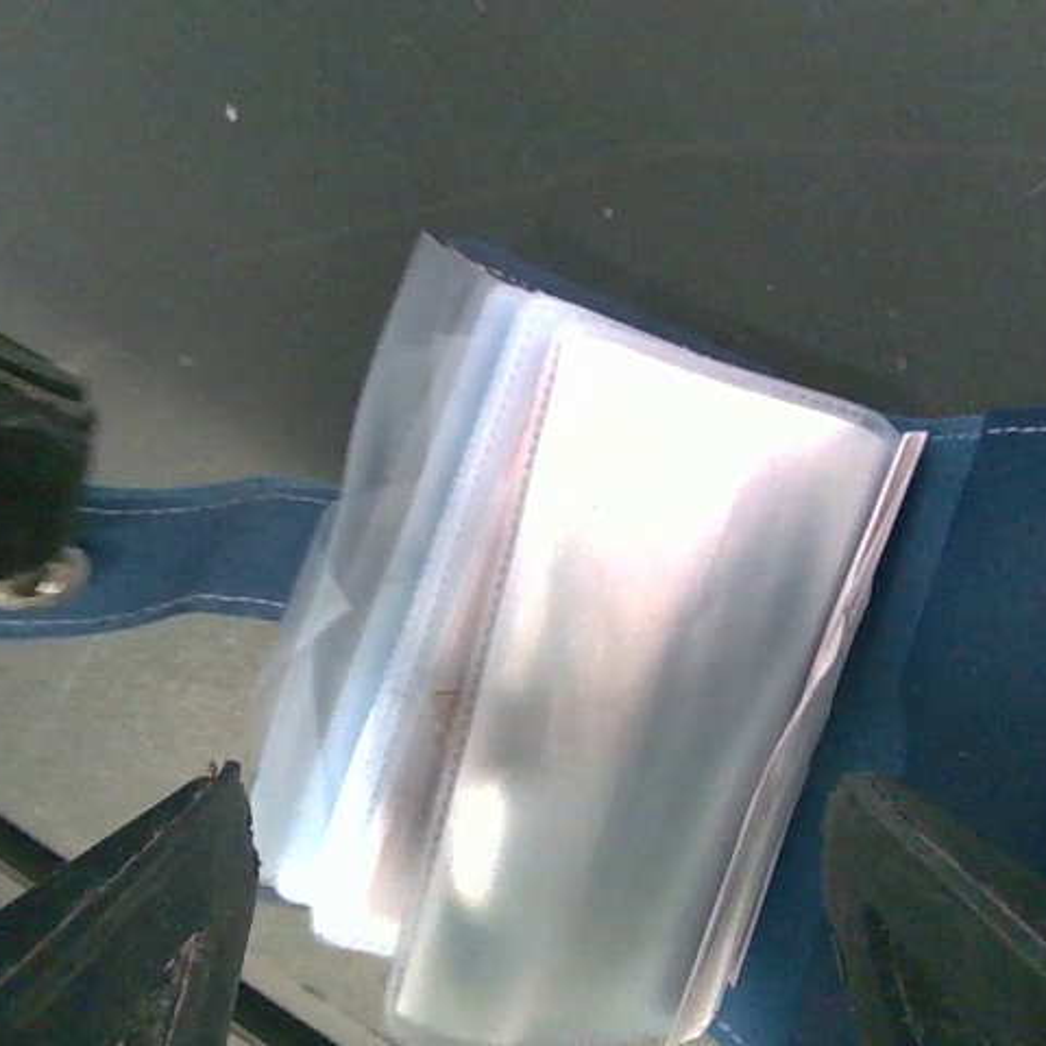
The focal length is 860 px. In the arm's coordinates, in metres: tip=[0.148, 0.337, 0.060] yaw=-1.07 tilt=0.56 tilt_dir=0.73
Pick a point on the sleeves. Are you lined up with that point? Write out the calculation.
Sleeves: at (611, 698)
Where the gripper would land: (563, 780)
Gap right in the image: about 0.006 m
Gap up in the image: about 0.011 m
Image right, in the arm's axes = (cos(yaw), sin(yaw)) = (cos(-1.07), sin(-1.07)) = (0.480, -0.877)
Image up, in the arm's axes = (-sin(yaw), cos(yaw)) = (0.877, 0.480)
Move = gap right * image right + gap up * image up = 0.006 * (0.480, -0.877) + 0.011 * (0.877, 0.480) = (0.013, 0.000) m
Target = tip + move = (0.148, 0.337) + (0.013, 0.000) = (0.161, 0.337) m
Length of the move = sqrt(0.013^2 + 0.000^2) = 0.013 m
Lined up (within 0.02 m)? 0.013 < 0.02, so yes
